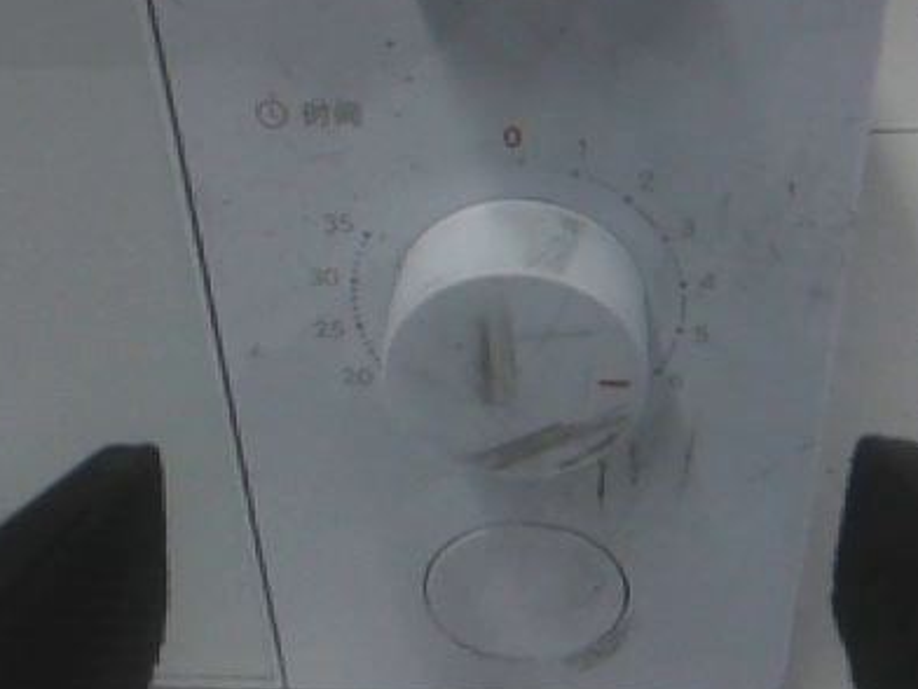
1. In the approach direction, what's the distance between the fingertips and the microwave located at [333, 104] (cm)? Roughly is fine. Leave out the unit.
5
